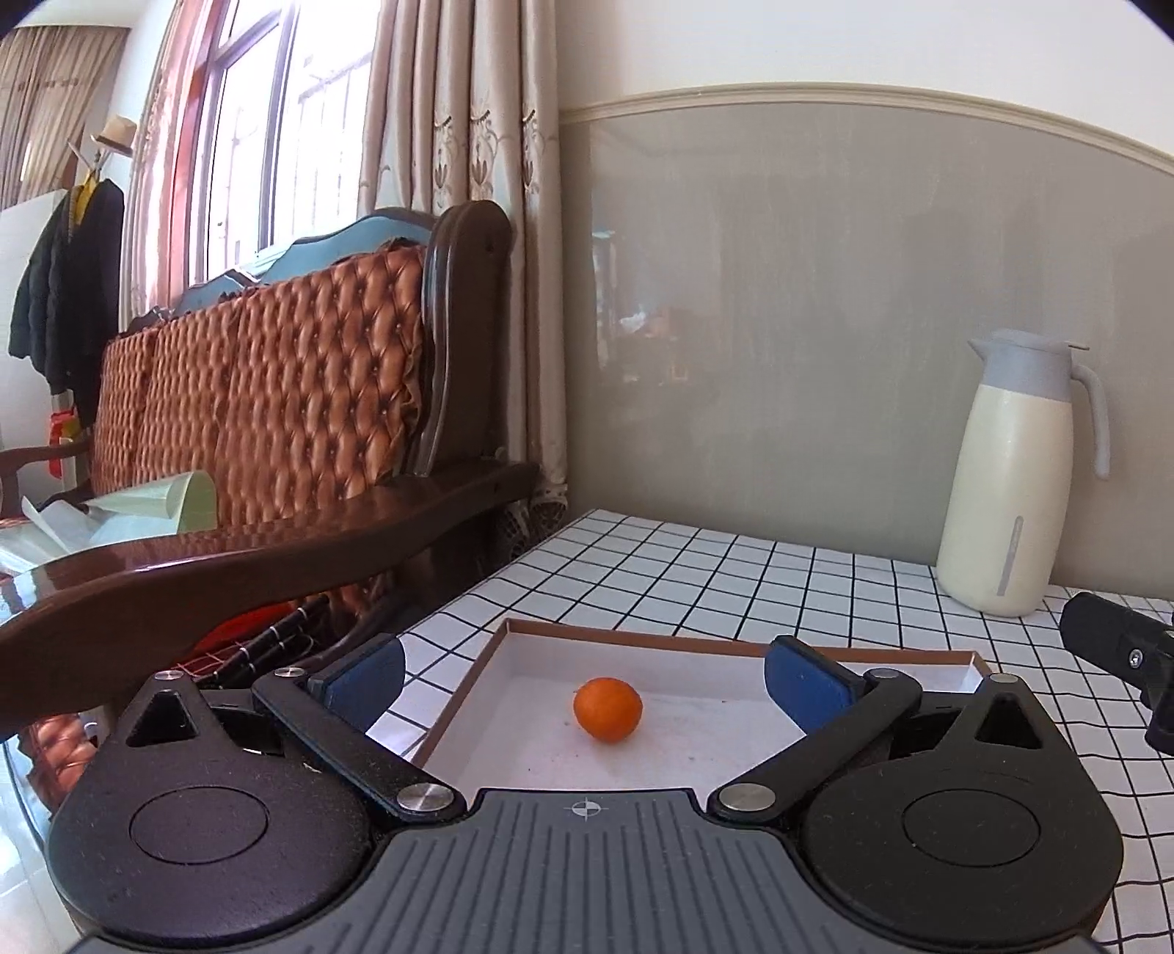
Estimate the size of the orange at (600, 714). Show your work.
Physical span: about 3.8 cm
Edges: (584, 731), (631, 685)
Apparent span = sqrt((631 - 584)^2 + (731 - 685)^2) = 66 px
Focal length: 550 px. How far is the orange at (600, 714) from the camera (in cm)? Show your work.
Depth = focal length * physical span / apparent span = 550 * 3.8 / 66 = 31.7 cm
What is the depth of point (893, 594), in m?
0.48
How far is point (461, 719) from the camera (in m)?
0.28
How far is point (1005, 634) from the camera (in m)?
0.39
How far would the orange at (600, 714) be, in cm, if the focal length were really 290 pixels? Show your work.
Depth = focal length * physical span / apparent span = 290 * 3.8 / 66 = 16.7 cm
